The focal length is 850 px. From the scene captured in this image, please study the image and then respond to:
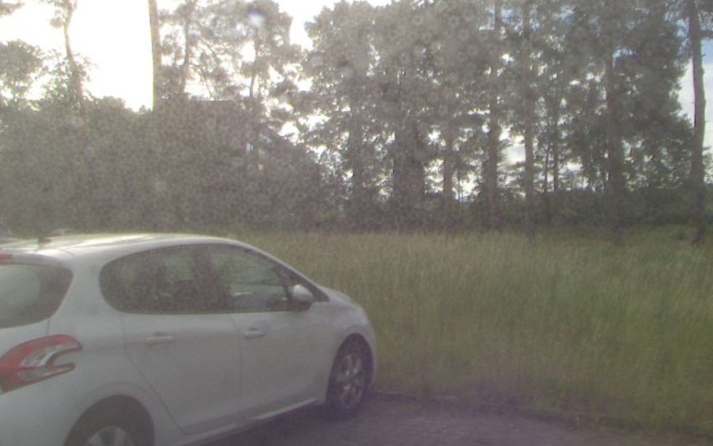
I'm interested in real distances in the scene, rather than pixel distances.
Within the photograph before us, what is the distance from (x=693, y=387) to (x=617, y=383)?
0.60 m

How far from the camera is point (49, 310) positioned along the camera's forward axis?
14.5 ft

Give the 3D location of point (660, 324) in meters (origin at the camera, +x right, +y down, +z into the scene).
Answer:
(3.27, 1.04, 9.16)

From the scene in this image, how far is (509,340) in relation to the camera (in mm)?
8380

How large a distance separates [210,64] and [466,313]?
53.2 metres

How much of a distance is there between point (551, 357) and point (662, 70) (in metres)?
44.3

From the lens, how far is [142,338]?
473 centimetres

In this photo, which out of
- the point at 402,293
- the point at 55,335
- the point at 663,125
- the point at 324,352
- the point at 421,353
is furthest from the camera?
the point at 663,125

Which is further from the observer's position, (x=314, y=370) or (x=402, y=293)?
(x=402, y=293)

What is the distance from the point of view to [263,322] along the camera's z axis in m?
5.68

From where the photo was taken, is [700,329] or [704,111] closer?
[700,329]

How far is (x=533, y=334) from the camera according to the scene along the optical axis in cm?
905

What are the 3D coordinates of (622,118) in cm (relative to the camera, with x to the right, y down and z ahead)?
(1744, -658, 5607)

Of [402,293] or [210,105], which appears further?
[210,105]

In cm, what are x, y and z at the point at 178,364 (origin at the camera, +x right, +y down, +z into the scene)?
(-104, 79, 495)

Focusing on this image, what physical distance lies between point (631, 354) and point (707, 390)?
73 centimetres

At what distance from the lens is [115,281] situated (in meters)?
4.78

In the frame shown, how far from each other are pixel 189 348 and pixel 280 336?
914 mm

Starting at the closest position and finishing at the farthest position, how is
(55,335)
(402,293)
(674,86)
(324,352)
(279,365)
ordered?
(55,335), (279,365), (324,352), (402,293), (674,86)

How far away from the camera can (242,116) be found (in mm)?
66518

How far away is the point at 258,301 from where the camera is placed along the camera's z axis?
5820 mm

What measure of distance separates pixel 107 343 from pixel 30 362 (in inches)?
17.4

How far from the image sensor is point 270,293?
5.93 m
